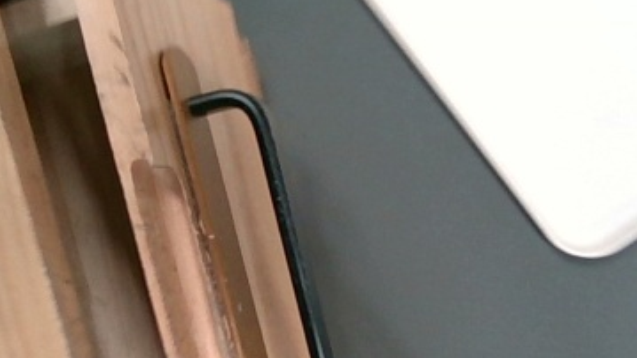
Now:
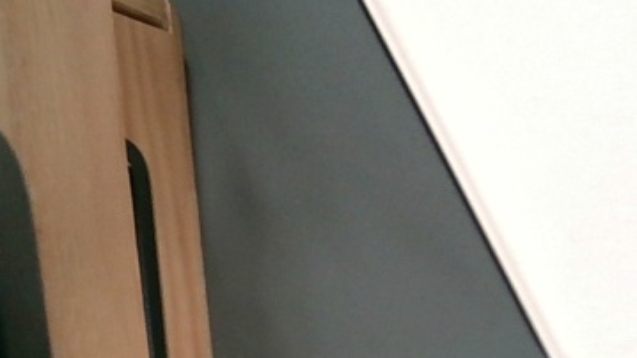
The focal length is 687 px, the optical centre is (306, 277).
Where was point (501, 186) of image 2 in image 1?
[495, 126]
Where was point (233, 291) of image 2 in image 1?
[315, 233]
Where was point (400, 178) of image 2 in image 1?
[424, 132]
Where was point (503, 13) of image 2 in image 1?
[478, 8]
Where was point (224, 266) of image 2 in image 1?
[306, 216]
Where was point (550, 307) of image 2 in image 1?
[542, 204]
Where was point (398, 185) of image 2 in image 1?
[423, 137]
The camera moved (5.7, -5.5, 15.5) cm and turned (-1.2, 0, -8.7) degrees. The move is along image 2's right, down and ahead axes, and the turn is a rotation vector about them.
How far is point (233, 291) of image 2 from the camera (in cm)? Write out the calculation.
Match in image 1: (315, 233)
Lens distortion: small
Corrected for the turn = (315, 233) rotated by (1.2, 0, 8.7) degrees = (323, 220)
Disparity in x = 323 - 233 = 90 px
Pixels from centre = 323 - 306 = 17 px
Depth = (focal length * move right - pixels from centre * move ahead) / disparity = (687 * 5.7 - 17 * 15.5) / 90 = (3915.9 - 263.5) / 90 = 3652.4 / 90 = 40.6 cm
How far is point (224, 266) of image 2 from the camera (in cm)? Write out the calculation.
Match in image 1: (306, 216)
Lens distortion: small
Corrected for the turn = (306, 216) rotated by (1.2, 0, 8.7) degrees = (316, 202)
Disparity in x = 316 - 224 = 92 px
Pixels from centre = 316 - 306 = 10 px
Depth = (focal length * move right - pixels from centre * move ahead) / disparity = (687 * 5.7 - 10 * 15.5) / 92 = (3915.9 - 155) / 92 = 3760.9 / 92 = 40.9 cm
